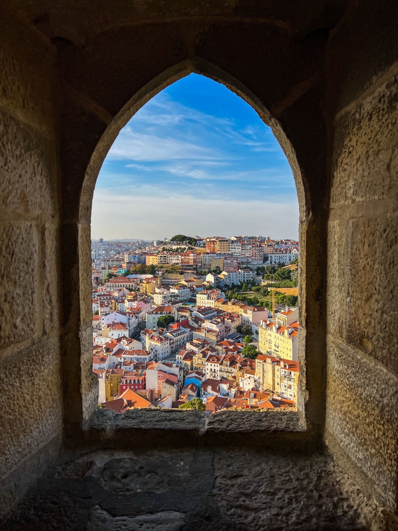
how far away is the stone ledge at pixel (197,422) from the stone window opening at pixel (282,138)
Give it in m. Approx. 1.10 m
From where this photo was taken, how far away is the stone window opening at pixel (282,138)? Give it in m. Approx. 1.61 m
Is pixel (13,404) or is the stone arch at pixel (85,224) the farther one from the camera? The stone arch at pixel (85,224)
Camera-to-stone ledge at pixel (197,422) range? Give it in m. Approx. 1.66 m
Is pixel (2,163) at less than 1.6 m from the camera? (Y/N) Y
What's the length of the vector from the stone arch at pixel (85,224) to pixel (2,163)? Give it in m. Approx. 0.43 m
Quick one: pixel (5,283) or pixel (320,148), which is farther out from the camera? Pixel (320,148)
